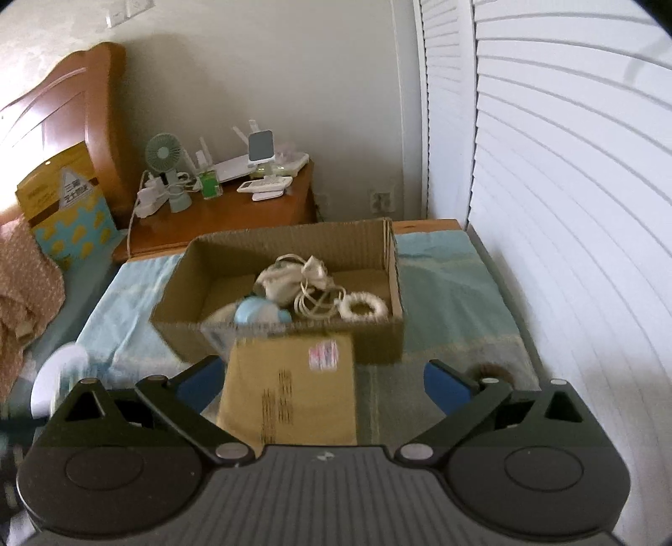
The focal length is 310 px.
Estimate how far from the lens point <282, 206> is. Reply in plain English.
The distance from the camera to point <282, 206> is 650 mm.
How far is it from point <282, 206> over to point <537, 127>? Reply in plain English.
Point <537, 127> lies at a distance from point <282, 206> of about 527 mm.
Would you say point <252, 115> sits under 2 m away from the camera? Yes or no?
yes
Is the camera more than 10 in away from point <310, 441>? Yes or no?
no
